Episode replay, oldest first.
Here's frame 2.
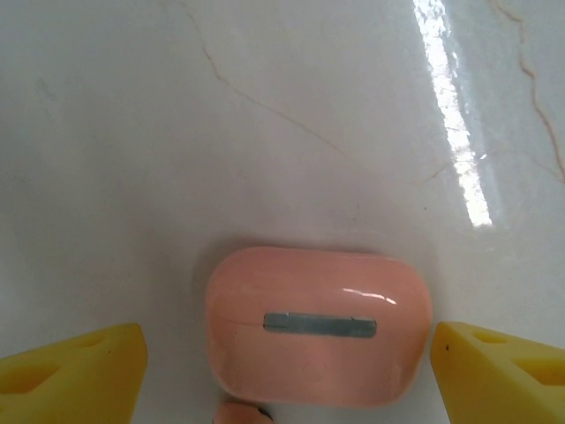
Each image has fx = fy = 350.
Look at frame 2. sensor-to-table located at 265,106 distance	90 mm
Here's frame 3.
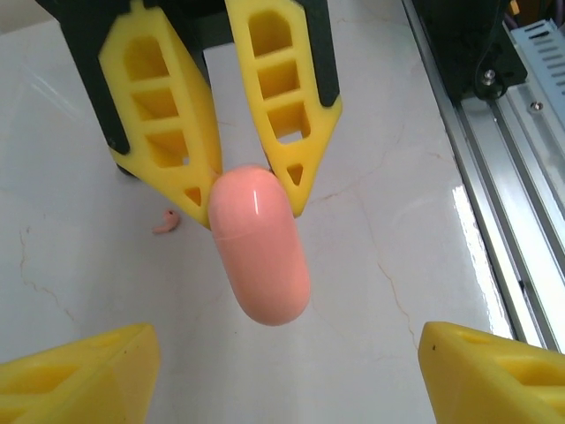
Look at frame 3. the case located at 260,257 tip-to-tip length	46 mm
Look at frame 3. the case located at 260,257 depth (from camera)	88 mm
